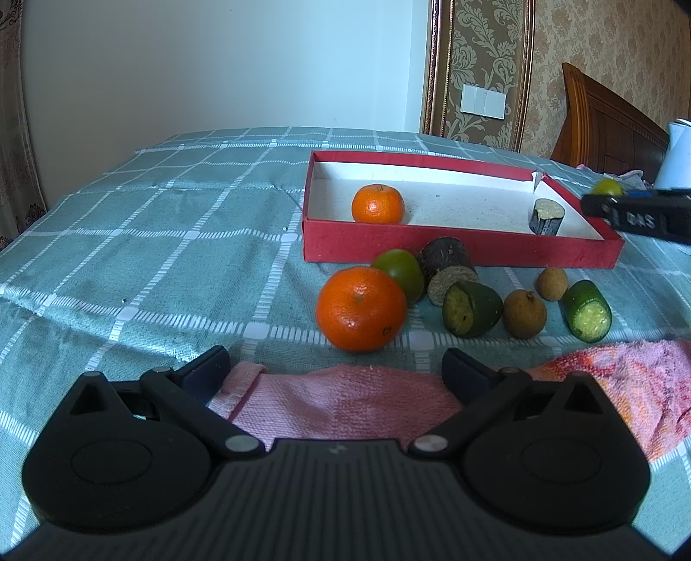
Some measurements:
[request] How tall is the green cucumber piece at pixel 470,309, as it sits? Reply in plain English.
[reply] Its top is 2.8 cm up.
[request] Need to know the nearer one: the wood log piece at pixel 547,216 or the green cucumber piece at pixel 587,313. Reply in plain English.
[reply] I'd say the green cucumber piece.
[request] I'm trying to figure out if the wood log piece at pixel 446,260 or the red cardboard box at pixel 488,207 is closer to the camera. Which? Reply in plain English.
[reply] The wood log piece is closer to the camera.
